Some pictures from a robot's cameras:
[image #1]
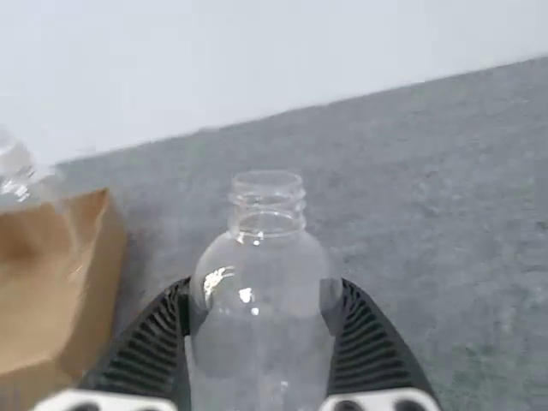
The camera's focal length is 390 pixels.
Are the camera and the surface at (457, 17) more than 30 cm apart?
Yes.

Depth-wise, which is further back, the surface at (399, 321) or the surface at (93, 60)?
The surface at (93, 60), by depth.

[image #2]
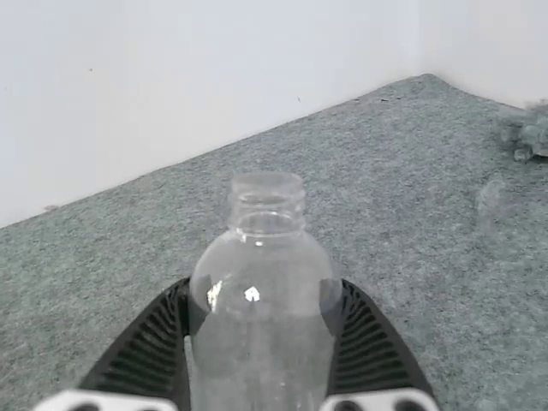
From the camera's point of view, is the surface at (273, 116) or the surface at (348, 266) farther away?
The surface at (273, 116) is further away.

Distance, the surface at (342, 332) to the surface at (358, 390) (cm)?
They're about 2.0 cm apart.

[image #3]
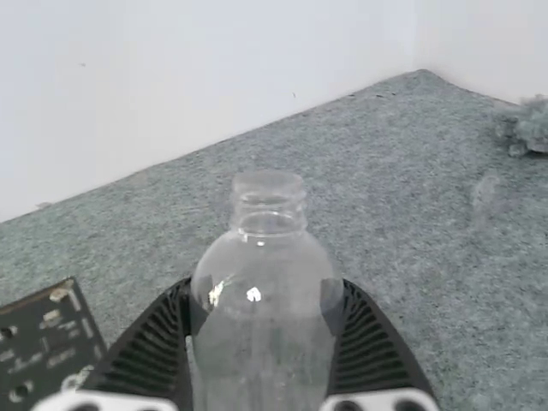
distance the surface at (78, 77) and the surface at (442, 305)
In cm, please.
Close to 39.1 cm.

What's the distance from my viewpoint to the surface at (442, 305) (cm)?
I'd estimate 24.5 cm.

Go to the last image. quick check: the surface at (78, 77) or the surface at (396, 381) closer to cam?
The surface at (396, 381), by the look of it.

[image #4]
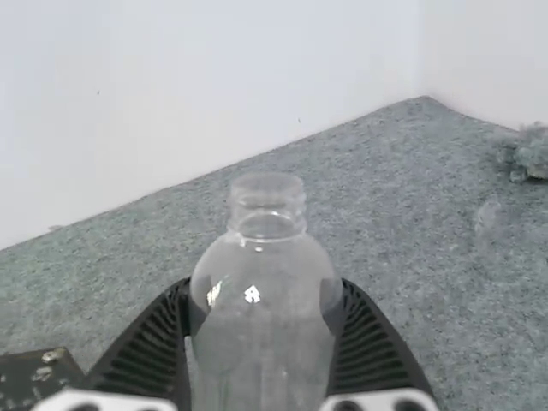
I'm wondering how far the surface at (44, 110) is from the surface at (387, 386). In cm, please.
Straight line: 46.6 cm.

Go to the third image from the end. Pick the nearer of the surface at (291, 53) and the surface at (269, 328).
The surface at (269, 328), by the look of it.

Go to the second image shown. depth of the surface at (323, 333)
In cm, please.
The surface at (323, 333) sits about 11.2 cm away.

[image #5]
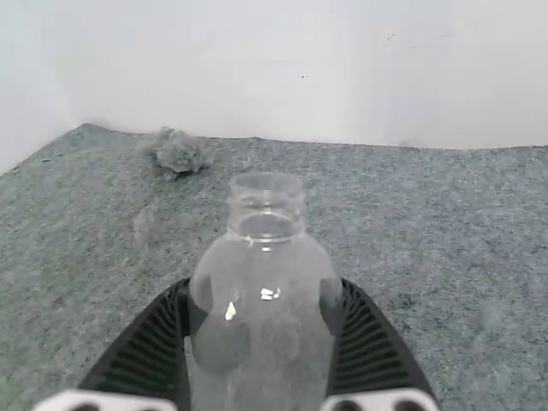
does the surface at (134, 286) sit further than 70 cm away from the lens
No.

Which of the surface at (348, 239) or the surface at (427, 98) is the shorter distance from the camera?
It's the surface at (348, 239).

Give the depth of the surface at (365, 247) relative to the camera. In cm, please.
The depth is 28.0 cm.

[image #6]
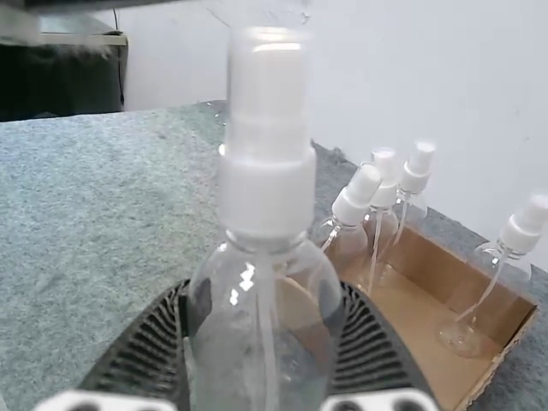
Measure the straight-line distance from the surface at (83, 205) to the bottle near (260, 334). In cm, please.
That's roughly 41.3 cm.

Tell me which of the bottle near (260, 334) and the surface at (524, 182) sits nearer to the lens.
It's the bottle near (260, 334).

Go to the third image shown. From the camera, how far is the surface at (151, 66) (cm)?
Somewhere near 41.0 cm.

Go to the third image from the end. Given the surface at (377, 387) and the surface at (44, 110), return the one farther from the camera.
The surface at (44, 110).

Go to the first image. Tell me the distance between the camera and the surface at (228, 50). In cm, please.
Roughly 46.6 cm.

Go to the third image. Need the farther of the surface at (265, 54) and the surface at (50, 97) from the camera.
The surface at (265, 54), I'd say.

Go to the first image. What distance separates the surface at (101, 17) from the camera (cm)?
Somewhere near 43.0 cm.

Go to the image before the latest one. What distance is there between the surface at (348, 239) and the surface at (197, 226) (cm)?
It's about 12.3 cm.

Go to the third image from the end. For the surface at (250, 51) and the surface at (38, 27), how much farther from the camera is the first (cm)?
The surface at (250, 51) is 9.5 cm farther back.

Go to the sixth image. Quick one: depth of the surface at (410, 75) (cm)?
Its depth is about 58.2 cm.

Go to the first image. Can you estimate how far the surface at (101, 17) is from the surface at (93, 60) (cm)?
Straight line: 5.3 cm.

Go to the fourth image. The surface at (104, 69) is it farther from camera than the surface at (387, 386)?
Yes.

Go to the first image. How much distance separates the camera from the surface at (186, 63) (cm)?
Its depth is about 47.3 cm.

